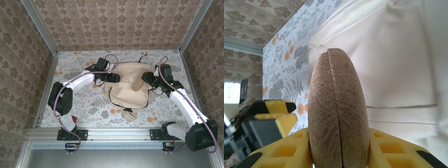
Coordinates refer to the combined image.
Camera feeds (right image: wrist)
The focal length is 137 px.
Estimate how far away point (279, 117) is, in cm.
21.3
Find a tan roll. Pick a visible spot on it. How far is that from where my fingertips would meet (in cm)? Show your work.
Where the fingertips would meet: at (338, 135), depth ~ 9.3 cm
Tan roll: at (336, 105), depth ~ 6.3 cm
Forward = object depth - fingertip depth = 6.3 - 9.3 = -3.0 cm
Right of the fingertips ~ -0.2 cm
Down from the fingertips ~ -2.6 cm
Total distance = sqrt(forward**2 + right**2 + down**2) = sqrt((-3.0)**2 + (-0.2)**2 + (-2.6)**2) = 4.0 cm
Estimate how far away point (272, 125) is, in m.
0.203
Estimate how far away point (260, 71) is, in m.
0.821
